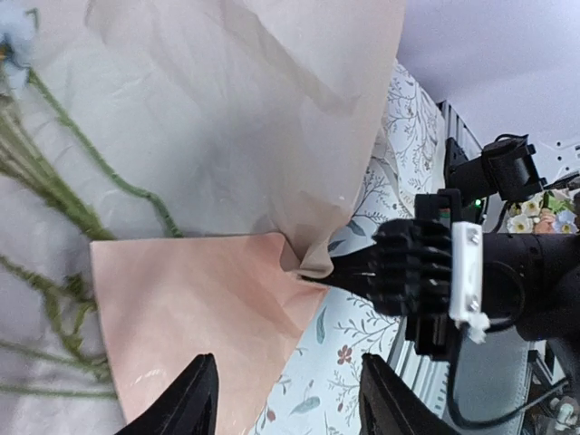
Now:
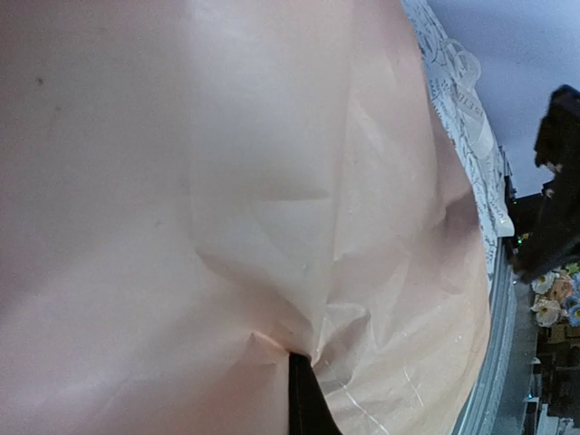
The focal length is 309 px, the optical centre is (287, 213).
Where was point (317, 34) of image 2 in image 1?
[103, 196]
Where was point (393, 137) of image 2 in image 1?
[198, 244]
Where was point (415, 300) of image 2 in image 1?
[241, 370]
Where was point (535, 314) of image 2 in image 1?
hidden
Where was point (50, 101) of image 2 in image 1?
out of view
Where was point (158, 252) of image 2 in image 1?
[54, 391]
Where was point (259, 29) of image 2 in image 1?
[56, 232]
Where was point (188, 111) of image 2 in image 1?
[38, 318]
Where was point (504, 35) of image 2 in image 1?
out of view
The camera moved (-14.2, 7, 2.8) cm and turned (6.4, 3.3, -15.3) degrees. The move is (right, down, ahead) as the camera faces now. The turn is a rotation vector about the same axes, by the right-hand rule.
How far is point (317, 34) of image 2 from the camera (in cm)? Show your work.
Same point in image 1: (103, 196)
Lens distortion: too large to triangulate
Estimated depth ≈ 14.5 cm
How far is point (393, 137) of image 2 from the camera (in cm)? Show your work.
Same point in image 1: (198, 244)
Lens distortion: too large to triangulate
Estimated depth ≈ 17.2 cm
